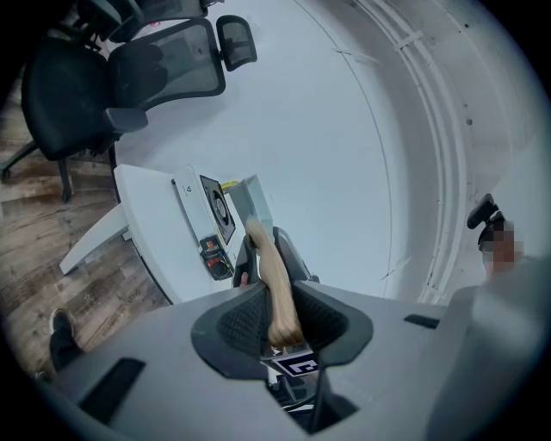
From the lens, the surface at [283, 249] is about 17.5 cm away.
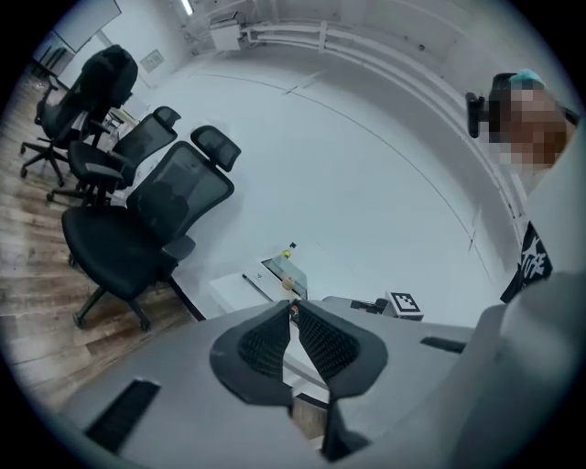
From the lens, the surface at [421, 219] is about 86.2 cm away.
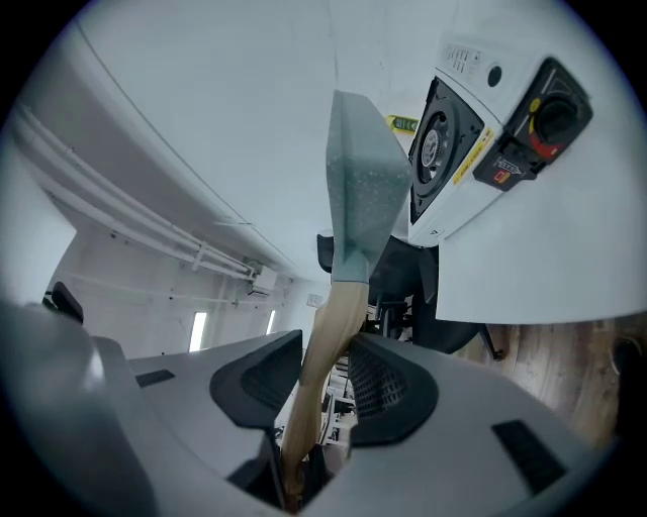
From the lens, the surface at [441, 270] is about 27.8 cm away.
